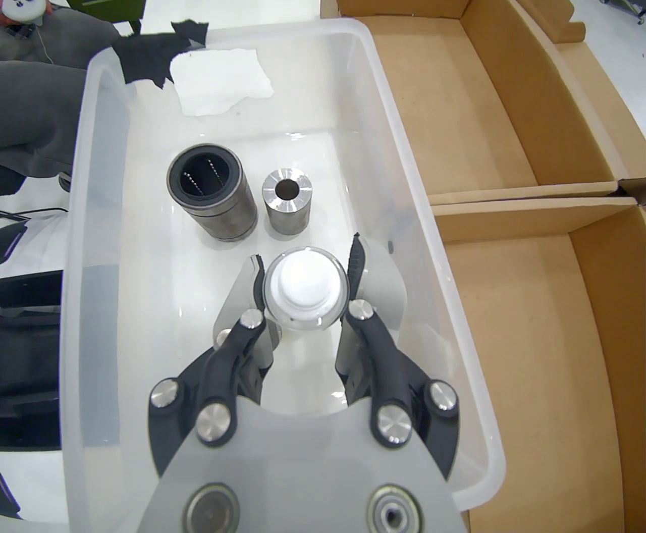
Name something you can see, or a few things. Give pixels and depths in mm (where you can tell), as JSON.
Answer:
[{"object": "linear bearing", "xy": [212, 199], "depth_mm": 160}, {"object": "steel sleeve", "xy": [287, 202], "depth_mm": 183}, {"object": "clear plastic bin", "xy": [398, 151]}]

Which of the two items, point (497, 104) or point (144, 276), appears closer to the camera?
point (144, 276)

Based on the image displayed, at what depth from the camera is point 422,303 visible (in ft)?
0.47

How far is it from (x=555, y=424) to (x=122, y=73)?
46.4 cm

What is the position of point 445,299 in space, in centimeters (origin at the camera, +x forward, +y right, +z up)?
(12.2, 6.7, -2.3)

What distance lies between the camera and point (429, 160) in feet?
0.83

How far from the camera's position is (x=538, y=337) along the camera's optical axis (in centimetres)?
21.3

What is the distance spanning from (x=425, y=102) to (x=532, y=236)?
0.19 m

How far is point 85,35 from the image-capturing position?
0.40 meters

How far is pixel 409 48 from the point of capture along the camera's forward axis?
29.5 centimetres

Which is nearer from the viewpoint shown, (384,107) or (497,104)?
(384,107)

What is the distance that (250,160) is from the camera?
0.810 feet

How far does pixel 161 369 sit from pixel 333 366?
0.14 metres

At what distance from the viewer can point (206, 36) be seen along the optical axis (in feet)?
0.52

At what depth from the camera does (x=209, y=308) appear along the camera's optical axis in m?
0.21

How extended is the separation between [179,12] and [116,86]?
0.25 metres

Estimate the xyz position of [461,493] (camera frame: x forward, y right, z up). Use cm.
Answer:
(10.1, 6.8, -11.1)

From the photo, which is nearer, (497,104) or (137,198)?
(137,198)
